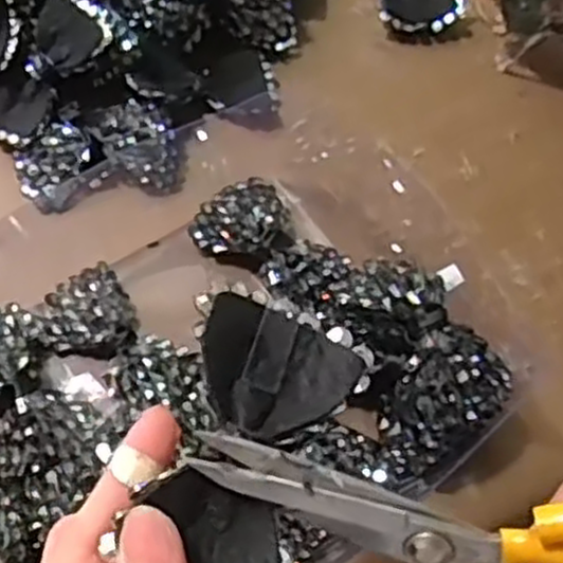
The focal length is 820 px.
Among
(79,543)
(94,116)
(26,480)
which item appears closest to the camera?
(79,543)

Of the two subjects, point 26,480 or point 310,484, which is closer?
point 310,484

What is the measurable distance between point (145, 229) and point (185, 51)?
0.12 m

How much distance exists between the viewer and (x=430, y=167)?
1.643 feet

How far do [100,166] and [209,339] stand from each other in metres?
0.23

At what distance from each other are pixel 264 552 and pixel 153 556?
0.105ft

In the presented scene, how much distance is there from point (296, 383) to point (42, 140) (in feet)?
0.86

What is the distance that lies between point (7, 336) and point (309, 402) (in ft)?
0.64

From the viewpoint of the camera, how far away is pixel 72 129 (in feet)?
1.46

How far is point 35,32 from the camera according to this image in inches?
18.20

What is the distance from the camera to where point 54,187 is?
0.44m

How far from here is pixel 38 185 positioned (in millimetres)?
442

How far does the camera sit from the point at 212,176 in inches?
18.70

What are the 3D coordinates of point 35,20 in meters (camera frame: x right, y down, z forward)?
(-0.141, -0.150, 0.462)

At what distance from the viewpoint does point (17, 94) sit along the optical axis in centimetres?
45.6

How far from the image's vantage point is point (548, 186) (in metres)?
0.50

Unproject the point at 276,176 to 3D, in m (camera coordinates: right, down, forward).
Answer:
(-0.004, -0.060, 0.477)

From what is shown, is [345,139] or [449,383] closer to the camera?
[449,383]

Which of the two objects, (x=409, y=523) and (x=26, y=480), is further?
(x=26, y=480)

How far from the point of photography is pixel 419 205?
488mm

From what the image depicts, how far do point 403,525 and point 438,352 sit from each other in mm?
151

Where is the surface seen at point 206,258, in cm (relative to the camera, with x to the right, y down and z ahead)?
(-4.0, -1.2, 44.0)

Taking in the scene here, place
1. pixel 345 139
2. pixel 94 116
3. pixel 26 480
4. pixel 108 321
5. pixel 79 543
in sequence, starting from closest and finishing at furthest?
pixel 79 543 → pixel 26 480 → pixel 108 321 → pixel 94 116 → pixel 345 139
